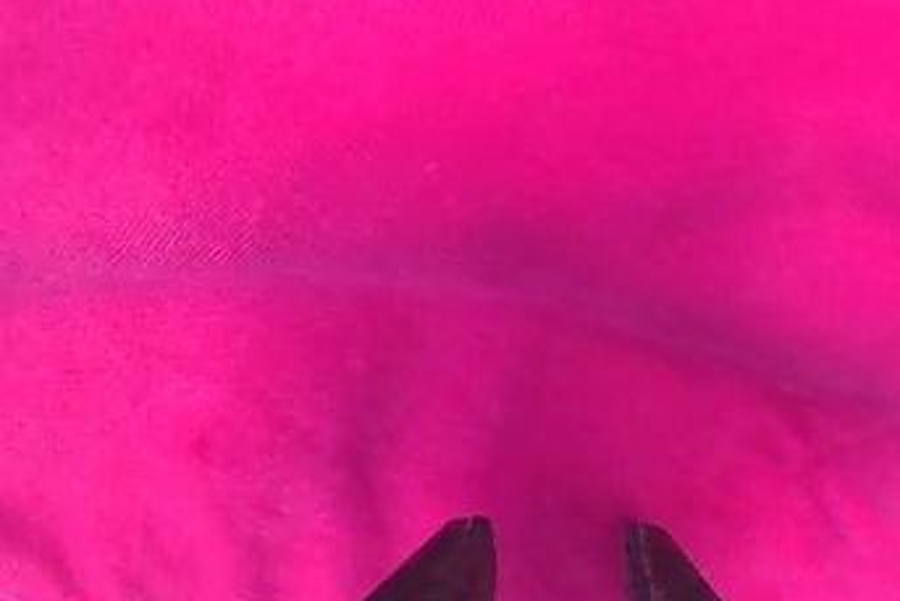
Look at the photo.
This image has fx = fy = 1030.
Side of the cloth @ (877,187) with respect to the end effector: left or right?
[A] left
[B] right
=> [B]
Forward gap along the gripper's pointing direction between gripper tips and the cloth?
[A] 2.0 in
[B] 1.0 in
[C] 3.9 in
=> [B]
